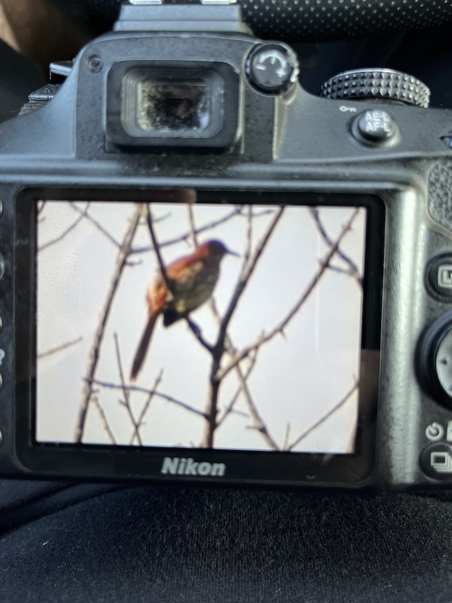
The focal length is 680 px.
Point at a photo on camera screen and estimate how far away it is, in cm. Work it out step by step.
Position in the image: (199, 323)
Edge pixels: (37, 318), (360, 330)
Apparent size = √((360 − 37)² + (330 − 318)²) = 323 px
Actual size ≈ 6.1 cm
Depth = focal length × actual size ÷ apparent size = 680 × 6.1 ÷ 323 = 12.8 cm
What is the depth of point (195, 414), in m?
0.129
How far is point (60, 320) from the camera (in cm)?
12.9
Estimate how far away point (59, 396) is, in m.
0.131
